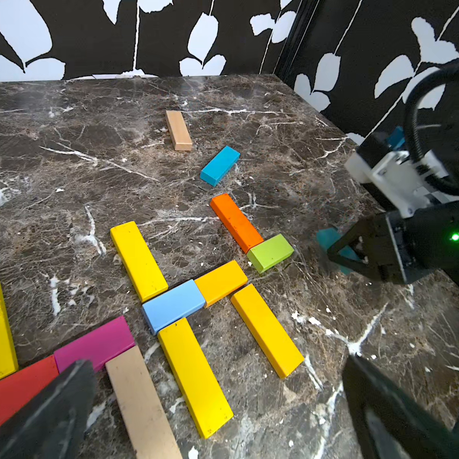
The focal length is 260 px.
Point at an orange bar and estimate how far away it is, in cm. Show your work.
Position in the image: (245, 235)
Edges: (217, 196), (254, 246)
Size in the image = sqrt((254 - 217)^2 + (246 - 196)^2) = 62 px
Real size ≈ 8.8 cm
Depth = focal length * real size / size in the image = 260 * 8.8 / 62 = 36.9 cm
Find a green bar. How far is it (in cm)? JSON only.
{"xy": [271, 251], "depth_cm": 34.2}
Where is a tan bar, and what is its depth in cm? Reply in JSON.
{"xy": [143, 415], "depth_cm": 20.6}
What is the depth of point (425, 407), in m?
0.285
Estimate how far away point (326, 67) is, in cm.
71.7
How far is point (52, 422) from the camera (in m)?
0.073
